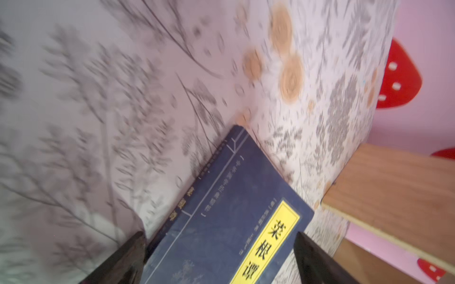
Input: how far ahead along the gripper direction is the navy paperback at pixel (221, 209)
(A) 1.4 cm
(B) 2.6 cm
Output: (B)
